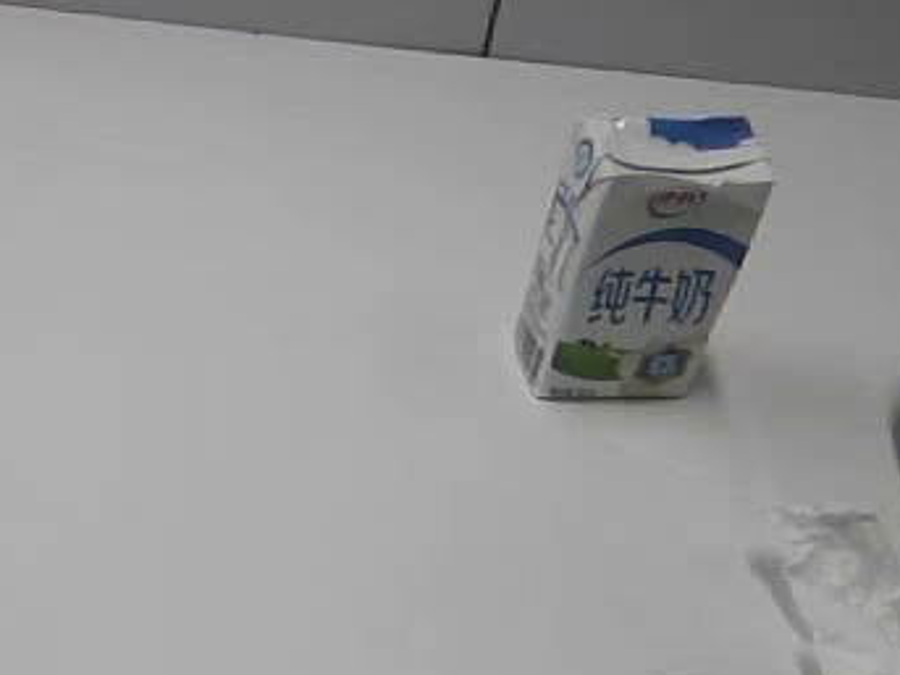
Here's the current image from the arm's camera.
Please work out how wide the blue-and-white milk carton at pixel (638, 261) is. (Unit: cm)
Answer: My estimate is 7.3 centimetres.
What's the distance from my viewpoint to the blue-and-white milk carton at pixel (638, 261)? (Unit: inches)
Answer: Estimated at 18.6 inches.
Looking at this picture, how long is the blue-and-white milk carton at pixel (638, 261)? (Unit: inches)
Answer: About 4.5 inches.
